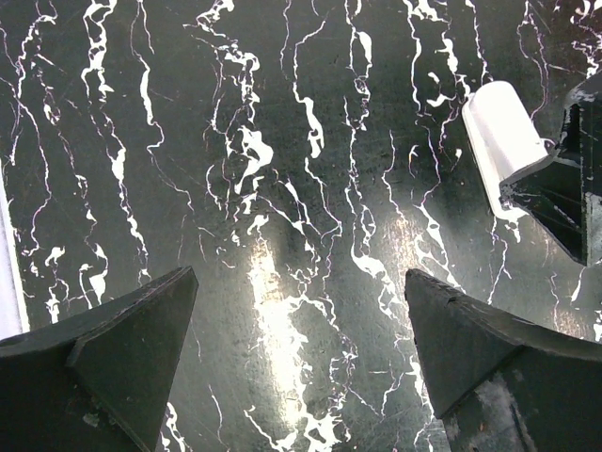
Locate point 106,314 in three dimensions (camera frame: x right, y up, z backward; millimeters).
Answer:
(-50, -22, -93)

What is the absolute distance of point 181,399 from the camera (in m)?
0.330

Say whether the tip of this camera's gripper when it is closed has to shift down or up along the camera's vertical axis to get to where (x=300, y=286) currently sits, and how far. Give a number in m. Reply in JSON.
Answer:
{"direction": "down", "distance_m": 0.031}

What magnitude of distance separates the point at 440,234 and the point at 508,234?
5.7 cm

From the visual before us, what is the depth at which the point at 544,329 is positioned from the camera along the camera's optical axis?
85 mm

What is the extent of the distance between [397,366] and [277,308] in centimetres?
11.6

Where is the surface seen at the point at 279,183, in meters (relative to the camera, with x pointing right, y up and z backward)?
(-0.020, 0.040, -0.321)

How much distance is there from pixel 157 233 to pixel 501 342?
0.304 m

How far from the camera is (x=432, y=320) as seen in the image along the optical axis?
11.8 centimetres

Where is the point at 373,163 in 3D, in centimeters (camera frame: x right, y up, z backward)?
(6.2, 5.7, -31.6)

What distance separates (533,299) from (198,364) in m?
0.299

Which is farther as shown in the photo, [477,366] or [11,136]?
[11,136]

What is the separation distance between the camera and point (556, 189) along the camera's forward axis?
0.201 meters

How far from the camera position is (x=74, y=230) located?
13.05 inches

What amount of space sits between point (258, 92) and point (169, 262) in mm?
169

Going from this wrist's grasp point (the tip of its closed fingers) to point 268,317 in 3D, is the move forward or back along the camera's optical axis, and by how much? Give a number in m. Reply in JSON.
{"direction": "forward", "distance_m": 0.175}

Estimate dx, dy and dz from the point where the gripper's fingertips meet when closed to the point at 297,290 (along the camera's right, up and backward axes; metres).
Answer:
(-0.002, -0.034, -0.173)

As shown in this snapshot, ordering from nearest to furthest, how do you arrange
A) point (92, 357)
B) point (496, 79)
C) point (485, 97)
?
1. point (92, 357)
2. point (485, 97)
3. point (496, 79)

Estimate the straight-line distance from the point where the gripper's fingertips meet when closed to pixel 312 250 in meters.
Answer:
0.172

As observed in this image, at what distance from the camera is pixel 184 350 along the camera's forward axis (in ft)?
1.079

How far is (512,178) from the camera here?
231 millimetres

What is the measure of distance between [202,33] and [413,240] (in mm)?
259

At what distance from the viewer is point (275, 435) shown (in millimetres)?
326

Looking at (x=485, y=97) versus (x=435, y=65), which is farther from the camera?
(x=435, y=65)

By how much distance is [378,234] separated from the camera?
31.7 cm

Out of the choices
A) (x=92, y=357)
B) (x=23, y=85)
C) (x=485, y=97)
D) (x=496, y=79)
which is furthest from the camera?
(x=23, y=85)

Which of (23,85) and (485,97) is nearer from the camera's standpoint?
(485,97)
